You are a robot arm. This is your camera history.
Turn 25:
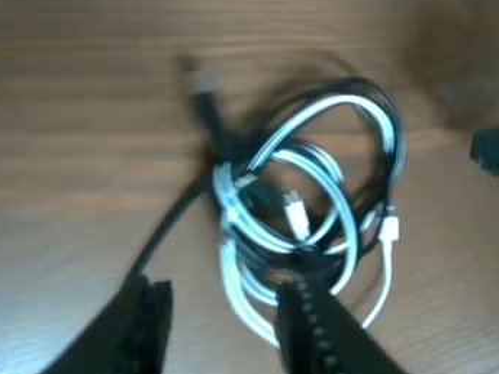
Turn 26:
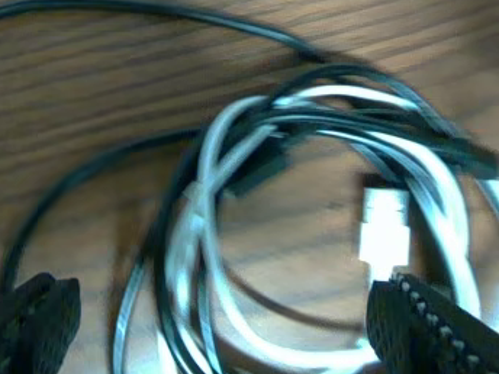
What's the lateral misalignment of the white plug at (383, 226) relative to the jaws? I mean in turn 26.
right: 5.7cm
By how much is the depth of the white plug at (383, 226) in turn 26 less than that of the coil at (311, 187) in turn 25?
11.6cm
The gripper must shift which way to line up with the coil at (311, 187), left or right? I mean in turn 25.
right
